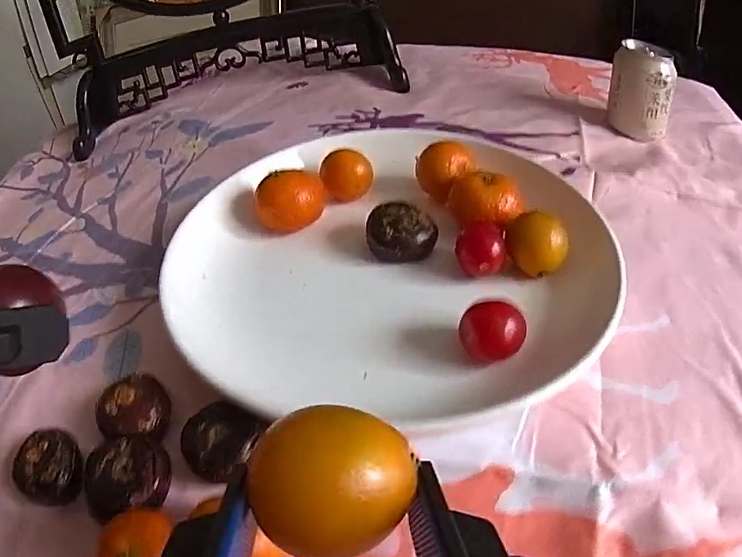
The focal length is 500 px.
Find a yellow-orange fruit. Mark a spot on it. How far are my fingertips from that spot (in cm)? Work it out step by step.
Where the fingertips would meet: pixel (341, 489), depth ≈ 12.9 cm
Yellow-orange fruit: pixel (332, 483), depth ≈ 10.1 cm
Ahead = object depth - fingertip depth = 10.1 - 12.9 = -2.8 cm
Right of the fingertips ≈ -0.2 cm
Down from the fingertips ≈ -0.9 cm
Total distance = sqrt(ahead^2 + right^2 + down^2) = sqrt((-2.8)^2 + (-0.2)^2 + (-0.9)^2) = 2.9 cm
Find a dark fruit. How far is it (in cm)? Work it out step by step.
Location: (402, 232)
Opposite edges: (365, 232), (438, 232)
Span in pixels = 438 - 365 = 73 px
Actual span ≈ 4.2 cm
Distance from the camera = focal length * actual span / span in pixels = 500 * 4.2 / 73 = 28.8 cm
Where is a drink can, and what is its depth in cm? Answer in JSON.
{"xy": [642, 91], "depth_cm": 34.9}
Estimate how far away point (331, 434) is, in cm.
10.6
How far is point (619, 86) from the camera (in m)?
0.367
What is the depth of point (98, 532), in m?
0.203
